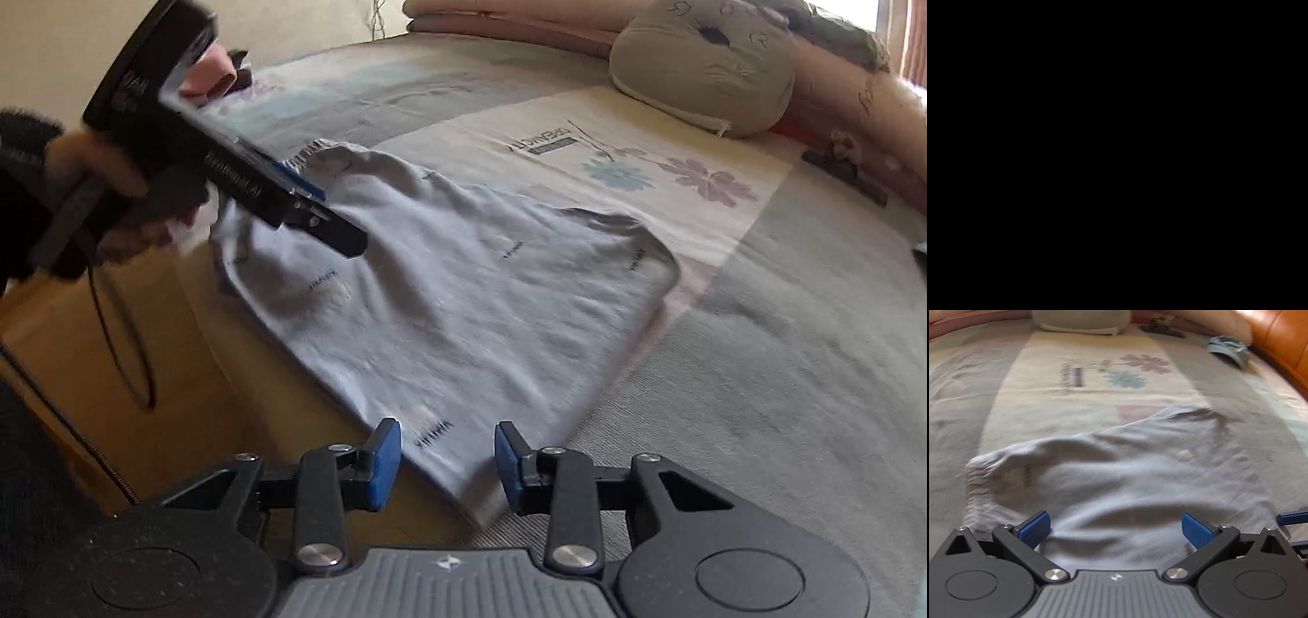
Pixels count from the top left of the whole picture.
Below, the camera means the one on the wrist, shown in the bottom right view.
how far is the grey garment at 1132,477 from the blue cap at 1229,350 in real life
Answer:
Approximately 66.2cm.
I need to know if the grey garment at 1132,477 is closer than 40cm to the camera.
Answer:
Yes.
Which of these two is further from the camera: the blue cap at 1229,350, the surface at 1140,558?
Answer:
The blue cap at 1229,350.
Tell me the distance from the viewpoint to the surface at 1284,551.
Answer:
Approximately 6.2cm.
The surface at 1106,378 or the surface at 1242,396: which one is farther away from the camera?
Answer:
The surface at 1242,396.
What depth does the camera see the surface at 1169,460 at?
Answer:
Approximately 21.3cm.
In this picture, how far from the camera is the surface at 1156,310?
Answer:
Approximately 66.2cm.
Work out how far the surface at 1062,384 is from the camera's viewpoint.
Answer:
Approximately 29.9cm.
